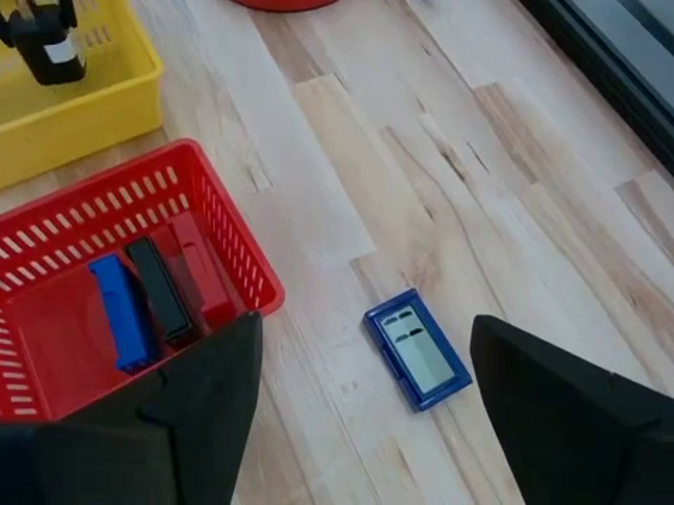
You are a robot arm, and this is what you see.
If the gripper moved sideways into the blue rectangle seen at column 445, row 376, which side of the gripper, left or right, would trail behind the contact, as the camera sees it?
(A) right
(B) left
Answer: (B) left
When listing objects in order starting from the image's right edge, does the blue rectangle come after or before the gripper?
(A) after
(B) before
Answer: (B) before
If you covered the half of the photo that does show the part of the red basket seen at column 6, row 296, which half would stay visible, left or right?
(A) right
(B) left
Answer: (A) right
